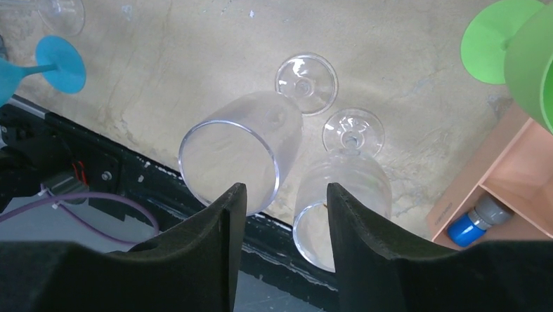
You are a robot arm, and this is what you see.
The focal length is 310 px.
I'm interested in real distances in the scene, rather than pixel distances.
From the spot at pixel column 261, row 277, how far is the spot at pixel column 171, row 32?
360 millimeters
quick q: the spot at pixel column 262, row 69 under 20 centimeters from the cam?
No
